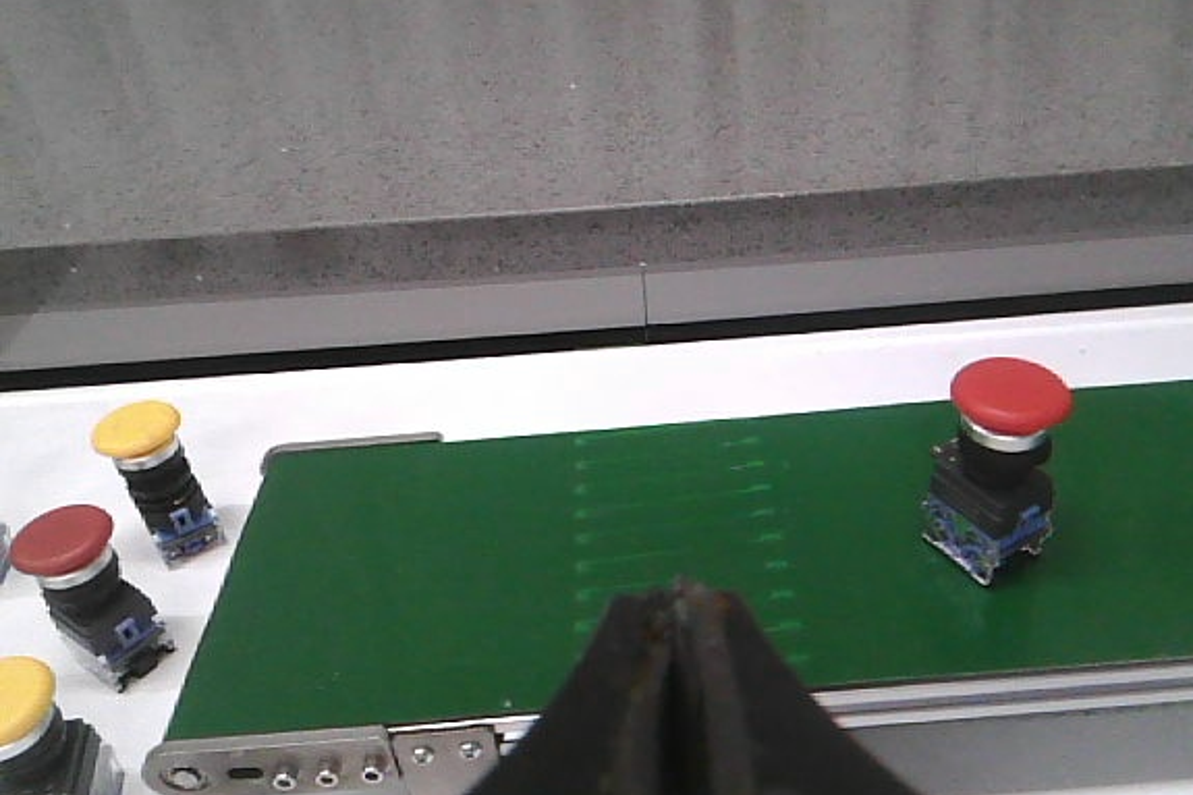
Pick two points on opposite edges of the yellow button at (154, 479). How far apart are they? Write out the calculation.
Actual size ≈ 7.8 cm
Endpoints: (127, 406), (184, 558)
Size in the image = √((184 − 127)² + (558 − 406)²) = 162 px
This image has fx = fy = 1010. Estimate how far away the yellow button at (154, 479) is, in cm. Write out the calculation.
Depth = focal length × actual size / size in the image = 1010 × 7.8 / 162 = 48.6 cm
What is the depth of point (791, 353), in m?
0.613
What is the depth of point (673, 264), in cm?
59.5
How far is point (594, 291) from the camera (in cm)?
60.7
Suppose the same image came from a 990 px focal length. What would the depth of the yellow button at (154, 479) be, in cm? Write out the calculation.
Depth = focal length × actual size / size in the image = 990 × 7.8 / 162 = 47.7 cm
